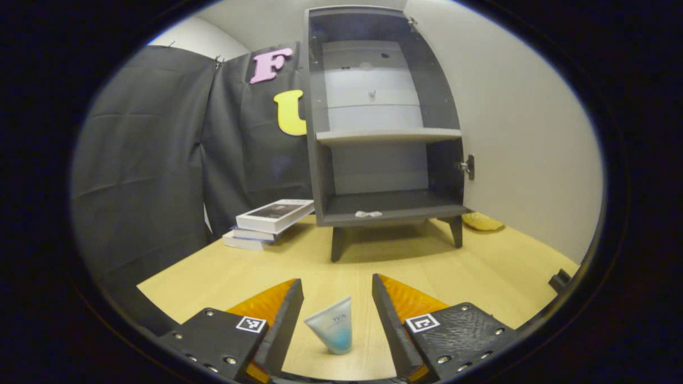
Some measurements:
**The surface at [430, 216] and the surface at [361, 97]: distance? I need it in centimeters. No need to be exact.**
57 centimeters

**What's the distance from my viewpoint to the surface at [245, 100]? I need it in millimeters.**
851 millimeters

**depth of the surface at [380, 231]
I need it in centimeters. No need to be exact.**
59 centimeters

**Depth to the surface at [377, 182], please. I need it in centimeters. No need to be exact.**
64 centimeters

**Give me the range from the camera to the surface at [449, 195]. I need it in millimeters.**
464 millimeters

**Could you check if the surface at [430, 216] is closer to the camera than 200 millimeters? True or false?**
false

